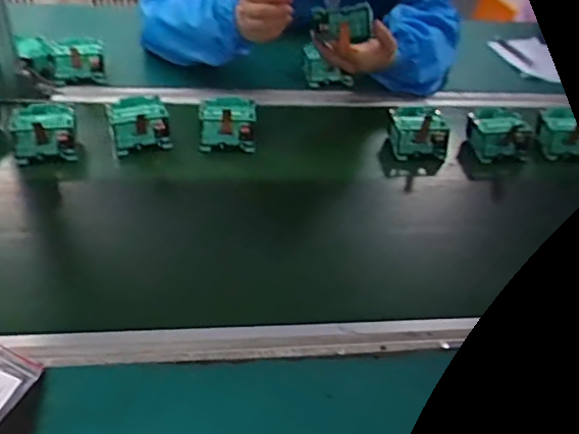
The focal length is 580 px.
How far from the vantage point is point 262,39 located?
2.610 feet

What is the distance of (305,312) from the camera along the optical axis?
2.356 ft

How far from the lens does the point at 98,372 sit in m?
0.501

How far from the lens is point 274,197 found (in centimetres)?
73.1

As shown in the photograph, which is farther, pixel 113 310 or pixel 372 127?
pixel 372 127

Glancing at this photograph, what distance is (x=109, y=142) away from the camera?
0.736 m

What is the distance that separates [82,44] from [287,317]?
0.489 m

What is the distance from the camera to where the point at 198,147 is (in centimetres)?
75.4

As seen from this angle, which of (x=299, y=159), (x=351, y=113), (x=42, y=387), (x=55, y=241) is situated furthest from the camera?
(x=351, y=113)

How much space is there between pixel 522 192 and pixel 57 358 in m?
0.581

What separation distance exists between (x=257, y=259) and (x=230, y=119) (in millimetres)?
185

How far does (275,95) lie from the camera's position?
33.77 inches

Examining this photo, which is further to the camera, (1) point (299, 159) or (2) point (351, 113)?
(2) point (351, 113)

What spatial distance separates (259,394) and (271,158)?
343mm

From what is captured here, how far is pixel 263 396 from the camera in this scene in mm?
507

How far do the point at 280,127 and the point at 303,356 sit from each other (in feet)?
1.224

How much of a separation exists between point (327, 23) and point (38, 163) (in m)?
0.400

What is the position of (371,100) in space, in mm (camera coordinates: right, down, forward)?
(124, -176, 879)

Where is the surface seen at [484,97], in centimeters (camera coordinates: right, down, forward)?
(30.6, -18.8, 91.2)

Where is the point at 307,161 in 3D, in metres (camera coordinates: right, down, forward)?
(0.024, -0.074, 0.770)

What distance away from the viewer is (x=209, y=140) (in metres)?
0.753

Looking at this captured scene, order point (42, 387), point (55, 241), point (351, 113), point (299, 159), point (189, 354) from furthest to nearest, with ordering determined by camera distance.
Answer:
point (351, 113)
point (299, 159)
point (55, 241)
point (189, 354)
point (42, 387)
